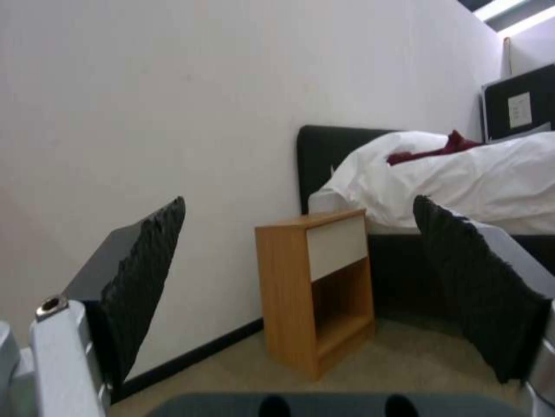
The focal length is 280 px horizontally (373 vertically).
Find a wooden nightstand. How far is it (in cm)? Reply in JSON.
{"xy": [313, 255], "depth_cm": 99.3}
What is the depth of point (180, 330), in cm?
120.3
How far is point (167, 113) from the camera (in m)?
1.208
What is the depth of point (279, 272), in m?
1.098
